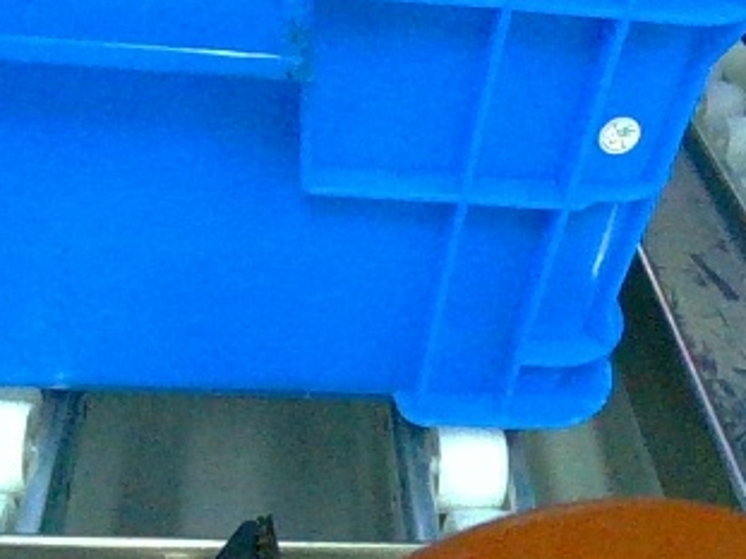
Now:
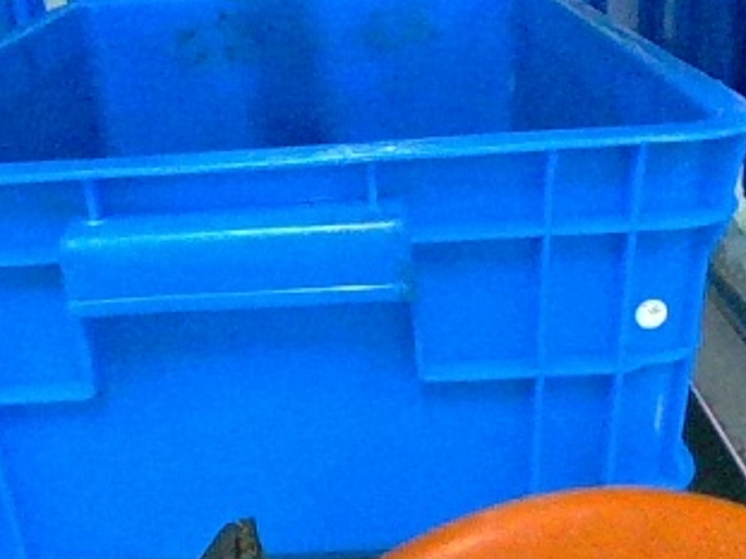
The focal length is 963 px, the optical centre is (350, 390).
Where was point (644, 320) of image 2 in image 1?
[609, 143]
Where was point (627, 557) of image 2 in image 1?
moved
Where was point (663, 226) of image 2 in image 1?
[665, 17]
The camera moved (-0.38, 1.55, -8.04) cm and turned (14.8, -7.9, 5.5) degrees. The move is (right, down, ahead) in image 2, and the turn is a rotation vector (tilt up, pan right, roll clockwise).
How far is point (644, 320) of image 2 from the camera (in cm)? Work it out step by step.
In image 1: (609, 143)
Lens distortion: small
Corrected for the turn = (609, 143) rotated by (-14.8, 7.9, -5.5) degrees = (732, 362)
Disparity in x = 732 - 644 = 88 px
Pixels from centre = 732 - 350 = 382 px
Depth = (focal length * move right - pixels from centre * move ahead) / disparity = (963 * (-0.38) - 382 * (-8.04)) / 88 = (-365.94 - (-3071.28)) / 88 = 2705.34 / 88 = 30.7 cm
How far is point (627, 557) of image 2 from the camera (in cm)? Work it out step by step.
In image 1: it moved, so can't triangulate
Depth ≈ 6.7 cm
